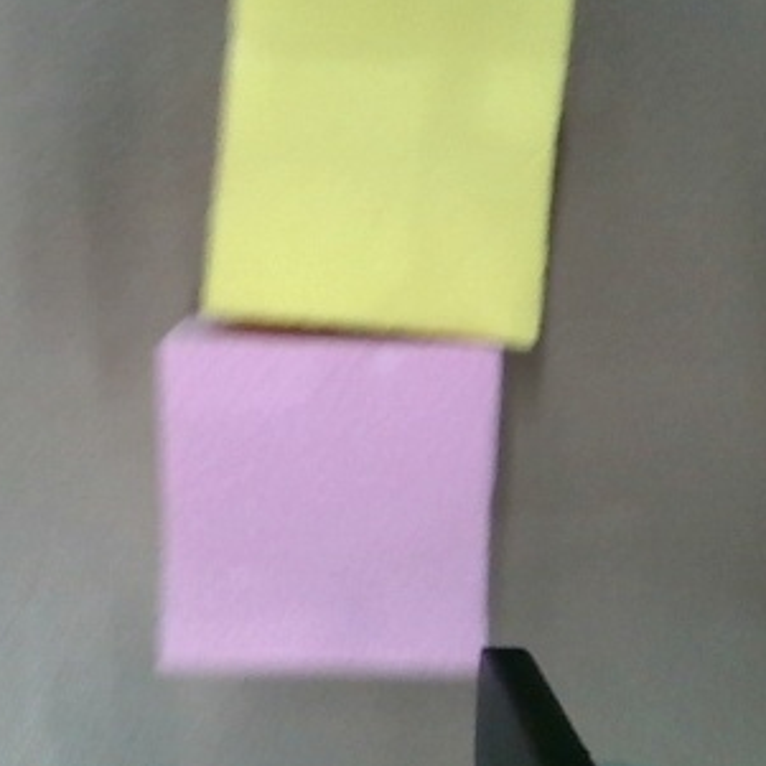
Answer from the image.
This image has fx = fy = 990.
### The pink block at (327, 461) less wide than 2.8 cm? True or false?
false

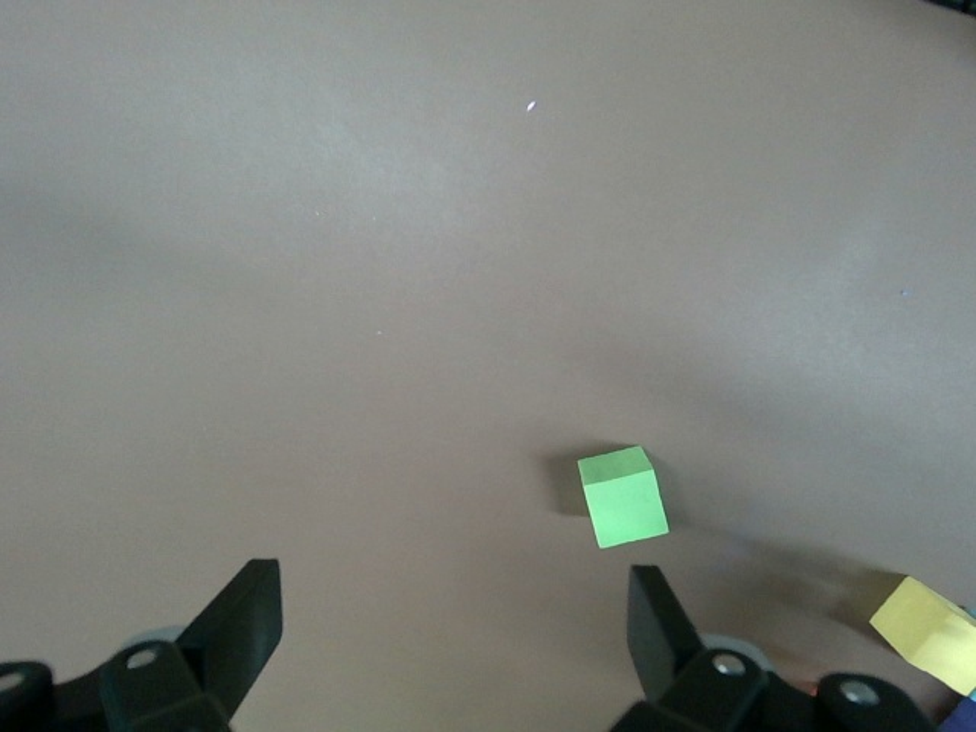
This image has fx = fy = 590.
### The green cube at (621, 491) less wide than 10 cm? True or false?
true

